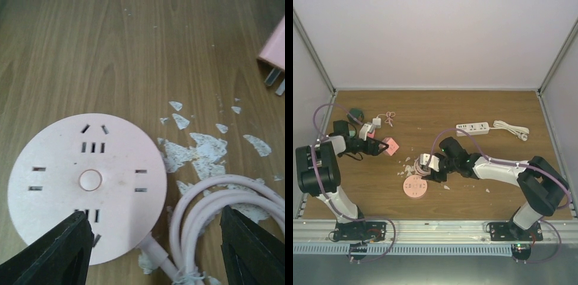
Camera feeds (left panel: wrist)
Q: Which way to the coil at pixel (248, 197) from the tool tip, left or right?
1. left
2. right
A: 2. right
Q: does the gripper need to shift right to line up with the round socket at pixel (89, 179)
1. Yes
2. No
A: 2. No
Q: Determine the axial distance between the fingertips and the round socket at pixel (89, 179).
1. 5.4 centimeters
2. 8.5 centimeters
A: 1. 5.4 centimeters
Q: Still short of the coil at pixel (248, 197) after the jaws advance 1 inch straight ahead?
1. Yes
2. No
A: 1. Yes
